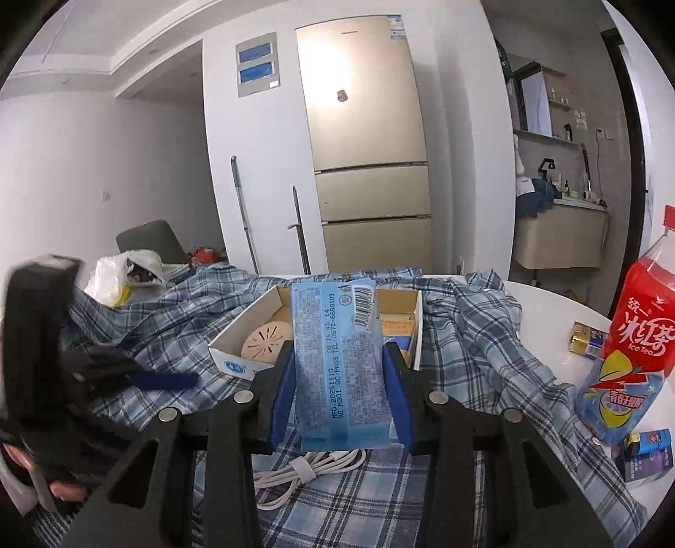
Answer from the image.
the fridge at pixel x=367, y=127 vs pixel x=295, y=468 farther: the fridge at pixel x=367, y=127
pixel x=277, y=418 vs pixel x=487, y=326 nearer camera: pixel x=277, y=418
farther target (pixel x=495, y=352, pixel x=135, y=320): pixel x=135, y=320
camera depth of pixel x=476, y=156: 102.4 centimeters
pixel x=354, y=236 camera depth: 122.9 centimeters
